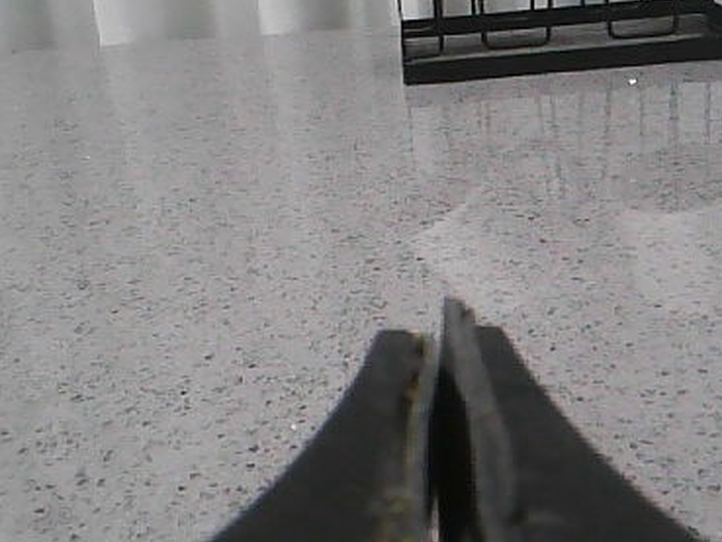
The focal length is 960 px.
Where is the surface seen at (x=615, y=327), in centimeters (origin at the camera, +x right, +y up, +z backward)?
(8.3, -1.9, -31.2)

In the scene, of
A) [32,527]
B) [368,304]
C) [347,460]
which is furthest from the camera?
[368,304]

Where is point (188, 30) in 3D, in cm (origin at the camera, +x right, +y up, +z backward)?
(-14.2, 19.8, -78.9)

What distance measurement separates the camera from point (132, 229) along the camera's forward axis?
431 millimetres

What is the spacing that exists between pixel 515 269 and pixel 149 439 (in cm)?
14.4

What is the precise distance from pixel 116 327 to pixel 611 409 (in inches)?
6.97

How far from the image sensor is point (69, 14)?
79.0cm

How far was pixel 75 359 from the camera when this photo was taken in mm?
336

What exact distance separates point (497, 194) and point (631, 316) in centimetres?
11.9

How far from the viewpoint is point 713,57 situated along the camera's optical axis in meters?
0.582

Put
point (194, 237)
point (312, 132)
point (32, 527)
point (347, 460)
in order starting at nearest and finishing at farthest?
point (347, 460), point (32, 527), point (194, 237), point (312, 132)

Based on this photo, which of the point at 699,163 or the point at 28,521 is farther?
the point at 699,163

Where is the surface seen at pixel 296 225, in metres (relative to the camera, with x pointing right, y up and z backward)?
(-0.028, 0.019, -0.416)

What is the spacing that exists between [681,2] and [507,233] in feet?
1.295

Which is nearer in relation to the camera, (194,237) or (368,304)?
(368,304)

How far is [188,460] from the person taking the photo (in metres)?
0.278

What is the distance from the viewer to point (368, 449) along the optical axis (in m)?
0.089

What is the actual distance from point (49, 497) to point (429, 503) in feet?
0.681

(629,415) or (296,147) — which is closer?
(629,415)

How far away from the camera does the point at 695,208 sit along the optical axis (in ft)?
1.273

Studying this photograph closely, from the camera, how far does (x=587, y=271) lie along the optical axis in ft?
1.145

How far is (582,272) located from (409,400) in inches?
10.25

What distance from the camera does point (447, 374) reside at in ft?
0.367
